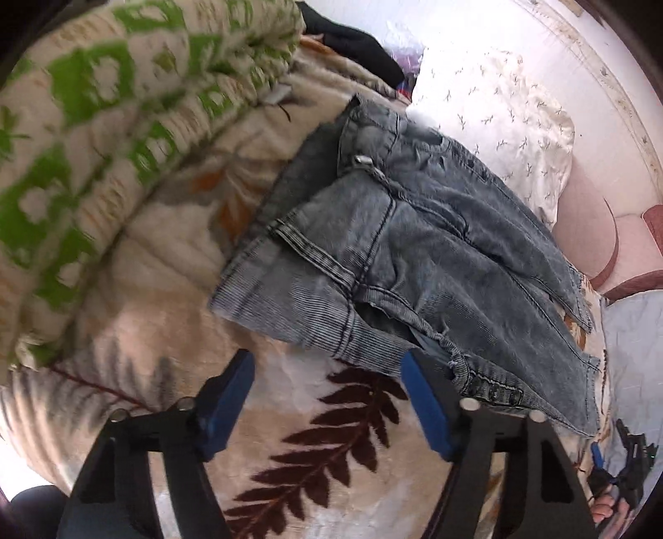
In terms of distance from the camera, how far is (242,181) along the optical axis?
0.622 feet

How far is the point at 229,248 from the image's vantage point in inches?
6.21

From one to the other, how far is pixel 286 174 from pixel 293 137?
0.09m

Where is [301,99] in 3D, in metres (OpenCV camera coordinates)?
(-0.039, -0.275, 0.303)

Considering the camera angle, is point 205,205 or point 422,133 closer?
point 205,205

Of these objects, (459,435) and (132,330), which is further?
(132,330)

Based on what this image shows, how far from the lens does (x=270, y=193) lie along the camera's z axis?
7.52 inches

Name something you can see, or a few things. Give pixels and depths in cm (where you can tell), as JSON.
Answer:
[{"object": "pillow", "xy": [497, 124], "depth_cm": 30.8}, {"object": "bed blanket", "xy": [289, 414], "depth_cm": 13.2}, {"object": "quilt", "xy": [103, 124]}, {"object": "pants", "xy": [419, 248]}]

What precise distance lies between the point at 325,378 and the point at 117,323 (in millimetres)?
132

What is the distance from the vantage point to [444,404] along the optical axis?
0.236ft

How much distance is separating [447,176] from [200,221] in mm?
290

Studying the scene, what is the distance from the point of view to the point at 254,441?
118 millimetres

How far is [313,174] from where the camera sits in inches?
8.29

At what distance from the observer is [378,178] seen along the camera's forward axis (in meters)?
0.21

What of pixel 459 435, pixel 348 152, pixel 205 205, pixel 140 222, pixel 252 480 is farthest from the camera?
pixel 348 152

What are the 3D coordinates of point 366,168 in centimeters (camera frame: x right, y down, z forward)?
(3.6, -10.7, 21.6)

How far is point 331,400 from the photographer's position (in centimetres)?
14.5

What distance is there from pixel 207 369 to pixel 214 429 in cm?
6.6
